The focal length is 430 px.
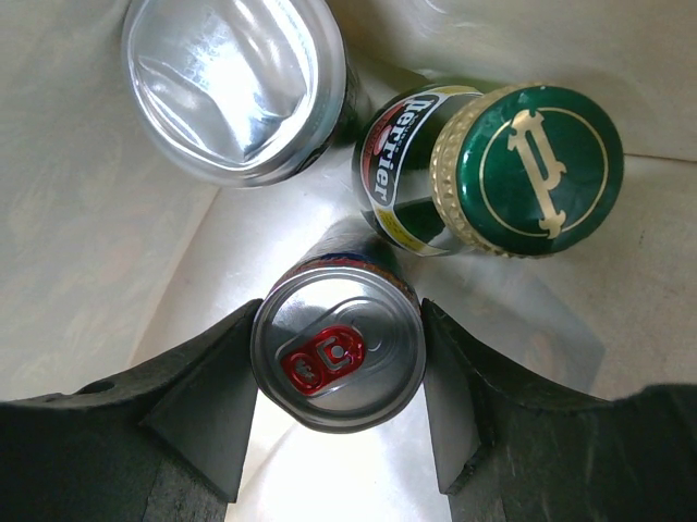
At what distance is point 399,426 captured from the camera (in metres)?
0.20

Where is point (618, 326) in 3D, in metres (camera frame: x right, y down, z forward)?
(0.059, 0.015, 0.096)

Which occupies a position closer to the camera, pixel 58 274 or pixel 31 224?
pixel 31 224

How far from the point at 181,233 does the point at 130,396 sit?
0.18 m

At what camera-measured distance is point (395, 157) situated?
11.4 cm

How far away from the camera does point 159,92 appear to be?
100 millimetres

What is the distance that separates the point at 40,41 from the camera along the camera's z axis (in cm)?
9.1

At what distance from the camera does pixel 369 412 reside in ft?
0.42

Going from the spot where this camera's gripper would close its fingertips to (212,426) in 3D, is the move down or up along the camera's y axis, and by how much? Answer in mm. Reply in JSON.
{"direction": "down", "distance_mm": 19}

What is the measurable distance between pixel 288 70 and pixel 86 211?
0.322 ft

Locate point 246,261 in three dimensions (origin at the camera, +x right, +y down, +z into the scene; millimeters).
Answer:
(-66, 2, 257)

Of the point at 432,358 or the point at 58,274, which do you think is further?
the point at 58,274

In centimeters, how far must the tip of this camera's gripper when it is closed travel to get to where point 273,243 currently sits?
11.7

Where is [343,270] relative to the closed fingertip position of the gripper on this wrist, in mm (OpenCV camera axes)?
(2, -15, -27)

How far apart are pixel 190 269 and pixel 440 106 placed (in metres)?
0.20

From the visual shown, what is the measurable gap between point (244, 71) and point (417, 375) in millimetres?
92

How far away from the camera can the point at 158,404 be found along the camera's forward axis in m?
0.07

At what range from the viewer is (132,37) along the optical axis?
0.10 metres

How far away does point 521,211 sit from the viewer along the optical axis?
0.207 feet

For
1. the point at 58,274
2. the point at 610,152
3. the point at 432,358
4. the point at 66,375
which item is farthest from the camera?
the point at 66,375

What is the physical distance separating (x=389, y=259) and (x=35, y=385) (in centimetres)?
15.5

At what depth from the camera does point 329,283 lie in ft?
0.40

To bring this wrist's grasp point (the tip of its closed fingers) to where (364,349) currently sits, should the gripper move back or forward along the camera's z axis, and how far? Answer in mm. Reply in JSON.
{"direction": "back", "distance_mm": 27}

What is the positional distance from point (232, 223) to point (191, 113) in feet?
0.51

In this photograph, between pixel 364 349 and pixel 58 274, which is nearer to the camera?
pixel 364 349

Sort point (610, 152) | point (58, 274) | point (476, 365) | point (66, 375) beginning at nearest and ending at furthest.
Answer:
point (610, 152), point (476, 365), point (58, 274), point (66, 375)

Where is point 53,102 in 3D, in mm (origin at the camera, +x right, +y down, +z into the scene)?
(-75, -39, 105)
